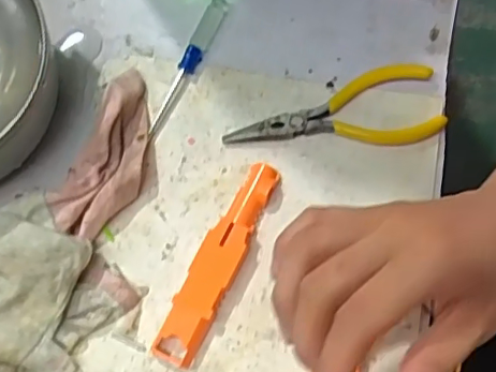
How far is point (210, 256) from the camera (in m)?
0.328
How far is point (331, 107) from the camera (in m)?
0.356
